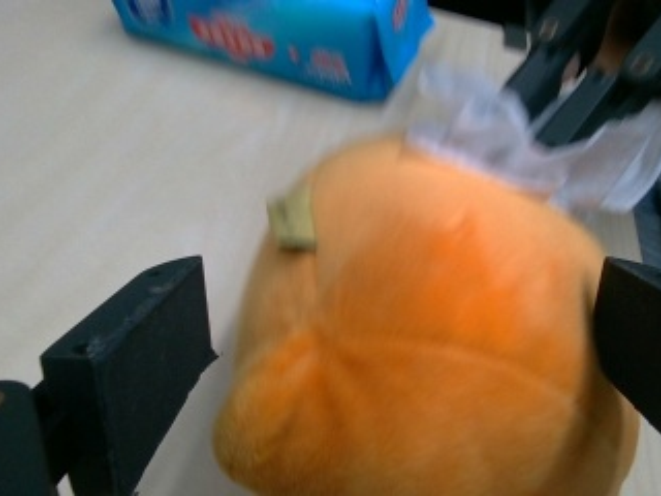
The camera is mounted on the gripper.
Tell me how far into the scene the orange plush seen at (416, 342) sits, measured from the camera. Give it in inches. 3.1 in.
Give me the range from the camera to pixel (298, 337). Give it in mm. 84 mm.
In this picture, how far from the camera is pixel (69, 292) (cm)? 20.0 cm.
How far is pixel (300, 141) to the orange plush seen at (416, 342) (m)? 0.215 m.
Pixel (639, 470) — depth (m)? 0.166 m.
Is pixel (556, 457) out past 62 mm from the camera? Yes.
